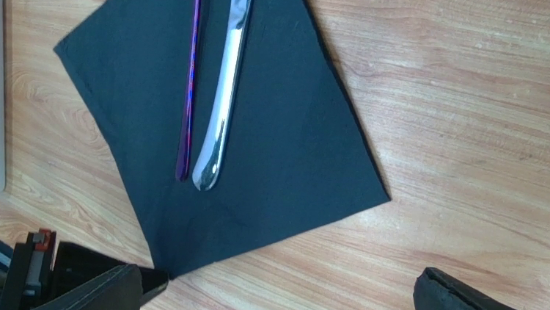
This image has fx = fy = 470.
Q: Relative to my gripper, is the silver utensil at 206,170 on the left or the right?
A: Left.
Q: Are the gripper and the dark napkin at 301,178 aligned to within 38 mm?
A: Nope.
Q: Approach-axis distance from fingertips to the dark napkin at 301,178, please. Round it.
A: 0.12 m.
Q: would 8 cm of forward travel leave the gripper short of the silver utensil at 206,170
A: Yep.
